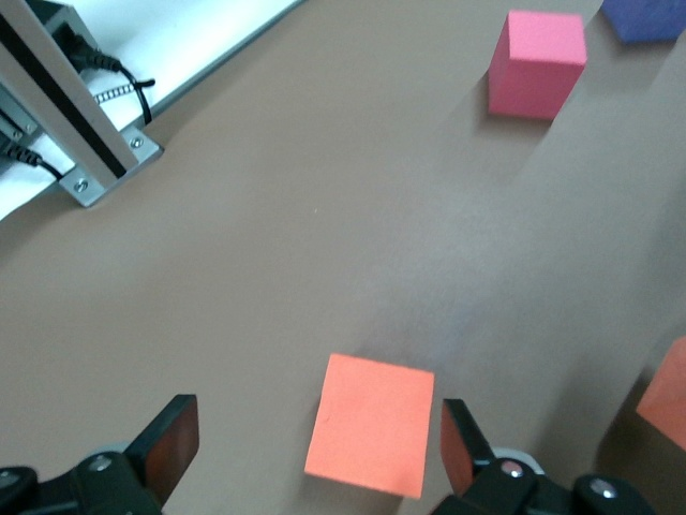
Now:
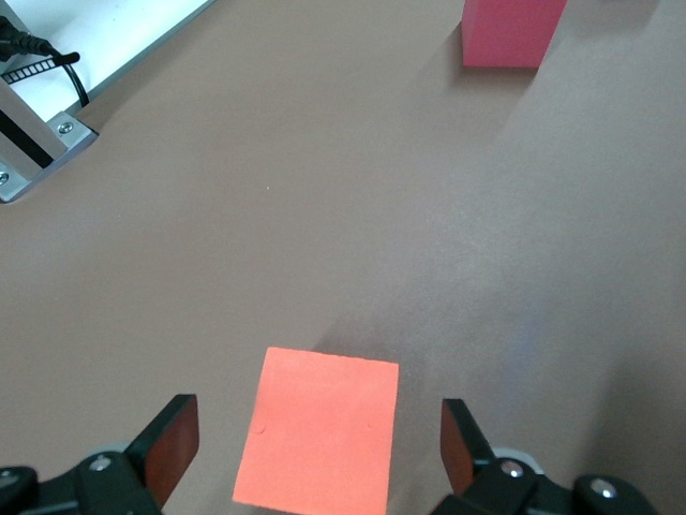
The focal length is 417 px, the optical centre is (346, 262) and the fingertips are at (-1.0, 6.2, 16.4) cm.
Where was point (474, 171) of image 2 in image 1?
[493, 209]
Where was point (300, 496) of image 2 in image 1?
[357, 472]
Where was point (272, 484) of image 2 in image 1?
[336, 462]
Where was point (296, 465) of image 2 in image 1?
[354, 448]
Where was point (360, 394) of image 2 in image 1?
[403, 396]
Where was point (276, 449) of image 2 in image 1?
[337, 435]
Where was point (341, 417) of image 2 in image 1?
[388, 414]
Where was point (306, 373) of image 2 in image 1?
[360, 377]
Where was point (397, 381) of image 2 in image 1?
[432, 388]
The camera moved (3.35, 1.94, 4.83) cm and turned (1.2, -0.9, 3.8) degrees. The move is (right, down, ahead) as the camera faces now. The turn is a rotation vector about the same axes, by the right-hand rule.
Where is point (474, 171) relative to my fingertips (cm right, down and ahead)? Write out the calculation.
Match in image 1: (493, 209)
Lens distortion: small
With the camera's turn undone = (493, 209) rotated by (-1.2, 0.9, -3.8) degrees = (496, 208)
Shift in y = 208 − 171 = 37 px
Pixels from centre = 208 − 262 = -54 px
Depth = (focal length × move down − pixels from centre × move ahead) / shift = (417 × 1.94 − (-54) × 4.83) / 37 = (808.98 − (-260.82)) / 37 = 1069.8 / 37 = 28.9 cm
Right of the camera = (x − centre x) × depth / focal length = (474 − 346) × 28.9 / 417 = 8.9 cm
Down from the camera = (y − centre y) × depth / focal length = (171 − 262) × 28.9 / 417 = -6.3 cm
Offset = (right, down, depth) − fingertips = (8.9, -6.3, 28.9) − (-1.0, 6.2, 16.4) = (9.9, -12.5, 12.5) cm
If I closed now, would that point be between the fingertips? no
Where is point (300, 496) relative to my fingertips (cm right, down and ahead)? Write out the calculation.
Match in image 1: (357, 472)
Lens distortion: small
With the camera's turn undone = (357, 472) rotated by (-1.2, 0.9, -3.8) degrees = (378, 482)
Shift in x = 378 − 300 = 78 px
Pixels from centre = 378 − 346 = 32 px
Depth = (focal length × move right − pixels from centre × move ahead) / shift = (417 × 3.35 − 32 × 4.83) / 78 = (1396.95 − 154.56) / 78 = 1242.39 / 78 = 15.9 cm
Right of the camera = (x − centre x) × depth / focal length = (300 − 346) × 15.9 / 417 = -1.8 cm
Down from the camera = (y − centre y) × depth / focal length = (496 − 262) × 15.9 / 417 = 8.9 cm
Offset = (right, down, depth) − fingertips = (-1.8, 8.9, 15.9) − (-1.0, 6.2, 16.4) = (-0.8, 2.7, -0.5) cm
If I closed now, would that point be between the fingertips? no
